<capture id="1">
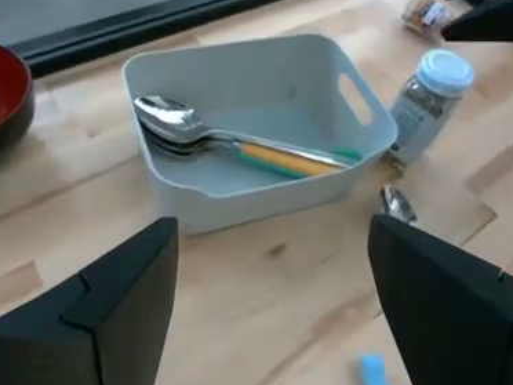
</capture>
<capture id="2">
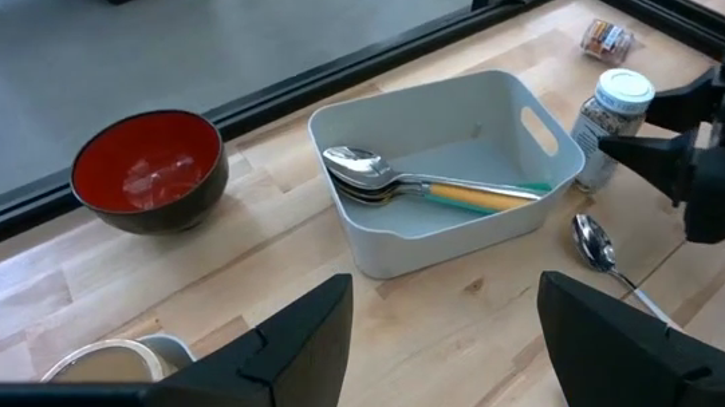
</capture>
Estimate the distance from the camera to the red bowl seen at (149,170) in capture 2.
37.2 cm
